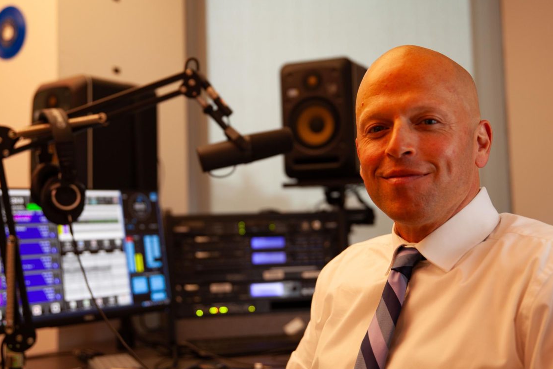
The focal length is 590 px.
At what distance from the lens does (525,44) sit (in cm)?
246

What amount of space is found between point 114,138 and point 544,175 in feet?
5.62

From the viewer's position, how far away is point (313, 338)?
1238 mm

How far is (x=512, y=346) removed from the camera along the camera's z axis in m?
0.86

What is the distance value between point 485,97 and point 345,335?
1782mm

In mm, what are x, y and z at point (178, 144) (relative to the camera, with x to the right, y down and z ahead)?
(-460, -187, 2784)

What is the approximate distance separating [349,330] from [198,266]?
0.94 metres

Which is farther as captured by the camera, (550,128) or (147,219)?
(550,128)

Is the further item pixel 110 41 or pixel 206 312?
pixel 110 41

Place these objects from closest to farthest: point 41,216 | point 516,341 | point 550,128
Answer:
point 516,341, point 41,216, point 550,128

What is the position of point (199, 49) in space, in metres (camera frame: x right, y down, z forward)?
(-0.40, -0.70, 3.08)

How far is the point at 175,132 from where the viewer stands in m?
2.78

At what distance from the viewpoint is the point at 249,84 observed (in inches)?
117

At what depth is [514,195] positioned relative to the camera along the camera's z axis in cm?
248

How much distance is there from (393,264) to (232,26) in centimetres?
221

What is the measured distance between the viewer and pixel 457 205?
1.04m

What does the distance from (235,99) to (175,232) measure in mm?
1130

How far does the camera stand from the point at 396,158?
993 millimetres

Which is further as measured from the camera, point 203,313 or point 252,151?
point 203,313

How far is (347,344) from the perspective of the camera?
110 centimetres

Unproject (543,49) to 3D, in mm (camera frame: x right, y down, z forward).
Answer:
(1095, -555, 2408)

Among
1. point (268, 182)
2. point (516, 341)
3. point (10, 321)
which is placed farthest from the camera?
point (268, 182)

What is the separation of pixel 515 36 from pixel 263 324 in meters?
1.60
